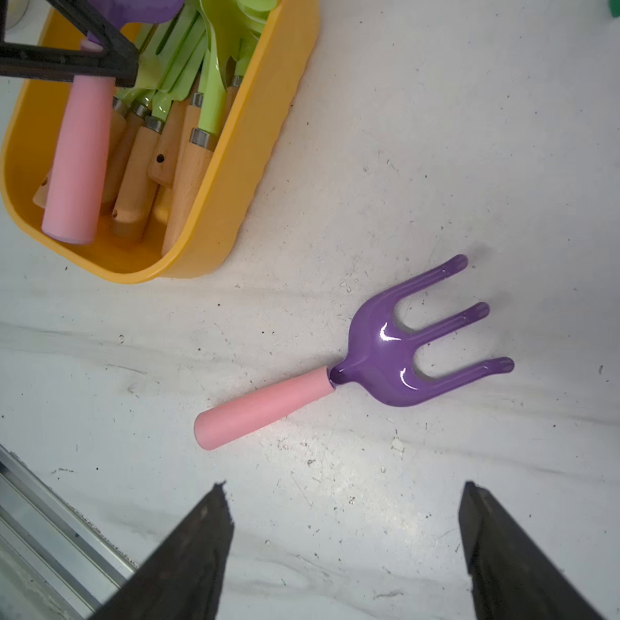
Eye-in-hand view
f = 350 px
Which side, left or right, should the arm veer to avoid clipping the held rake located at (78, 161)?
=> right
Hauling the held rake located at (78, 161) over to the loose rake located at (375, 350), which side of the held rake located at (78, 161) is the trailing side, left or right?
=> left
